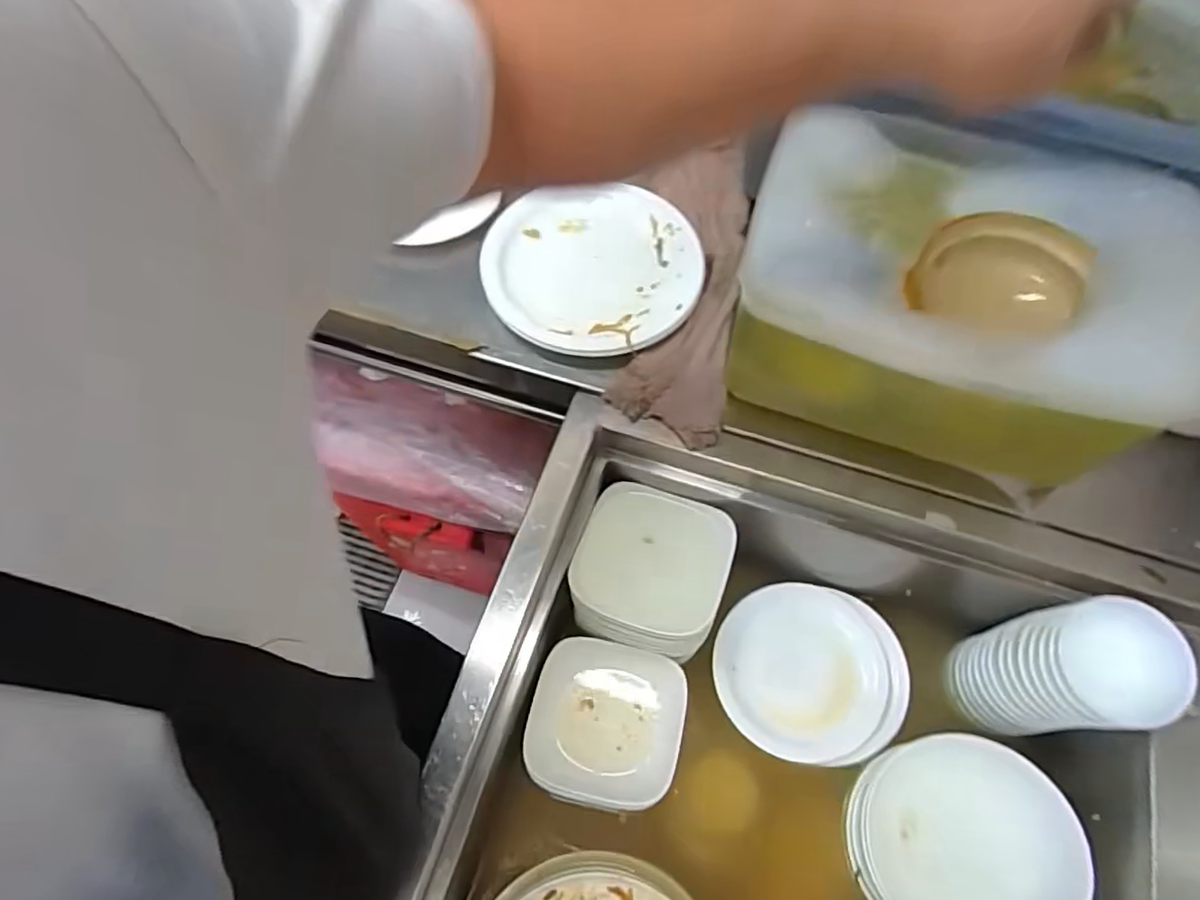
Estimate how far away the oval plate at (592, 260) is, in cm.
66.8
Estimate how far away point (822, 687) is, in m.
0.680
